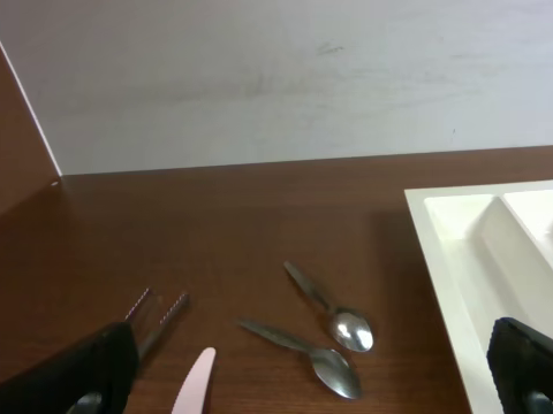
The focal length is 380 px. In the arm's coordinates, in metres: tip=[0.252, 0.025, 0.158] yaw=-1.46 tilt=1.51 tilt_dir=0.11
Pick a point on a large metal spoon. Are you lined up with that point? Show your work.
Large metal spoon: pixel (335, 374)
Going straight down, the gripper lands: below the picture
Gap right in the picture ≈ 0.000 m
Gap up in the picture ≈ 0.108 m
Picture right, in the arm's axes = (cos(yaw), sin(yaw)) = (cos(-1.46), sin(-1.46)) = (0.111, -0.994)
Picture up, in the arm's axes = (-sin(yaw), cos(yaw)) = (0.994, 0.111)
Move = gap right × picture right + gap up × picture up = 0.000 × (0.111, -0.994) + 0.108 × (0.994, 0.111) = (0.107, 0.012) m
New position = tip + move = (0.252, 0.025) + (0.107, 0.012) = (0.359, 0.037) m
Distance to move = √(0.107² + 0.012²) = 0.108 m
Lined up (within 0.02 m)? 0.108 ≥ 0.02, so no
